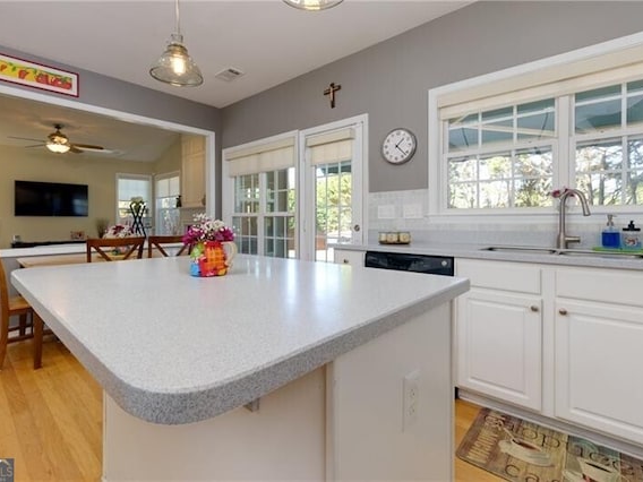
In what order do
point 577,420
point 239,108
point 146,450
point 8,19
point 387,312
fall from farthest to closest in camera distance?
1. point 239,108
2. point 8,19
3. point 577,420
4. point 146,450
5. point 387,312

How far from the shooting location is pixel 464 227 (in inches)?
103

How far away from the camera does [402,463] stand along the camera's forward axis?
92cm

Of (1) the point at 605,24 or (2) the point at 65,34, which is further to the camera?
(2) the point at 65,34

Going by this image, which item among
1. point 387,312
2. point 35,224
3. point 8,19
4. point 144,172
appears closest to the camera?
point 387,312

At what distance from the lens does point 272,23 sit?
8.89ft

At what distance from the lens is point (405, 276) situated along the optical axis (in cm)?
128

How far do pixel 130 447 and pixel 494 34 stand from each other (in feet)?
9.97

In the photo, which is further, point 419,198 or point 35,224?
point 35,224

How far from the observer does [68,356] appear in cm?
280

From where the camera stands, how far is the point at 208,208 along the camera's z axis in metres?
4.48

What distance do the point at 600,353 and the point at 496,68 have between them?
186 centimetres

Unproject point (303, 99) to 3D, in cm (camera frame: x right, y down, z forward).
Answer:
(-19, -145, 362)

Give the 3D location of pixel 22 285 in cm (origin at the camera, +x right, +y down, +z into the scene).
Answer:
(-95, 14, 108)

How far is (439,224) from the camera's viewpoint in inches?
107

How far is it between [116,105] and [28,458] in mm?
3212

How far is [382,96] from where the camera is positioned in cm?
304

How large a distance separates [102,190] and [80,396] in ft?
19.9

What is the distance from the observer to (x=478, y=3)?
2528mm

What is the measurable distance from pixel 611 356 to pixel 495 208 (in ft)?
3.77

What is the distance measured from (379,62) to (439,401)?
2.79 metres

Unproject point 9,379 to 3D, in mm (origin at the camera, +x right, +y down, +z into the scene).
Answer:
(-2152, 956, 2348)

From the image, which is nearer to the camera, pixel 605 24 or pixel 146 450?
pixel 146 450
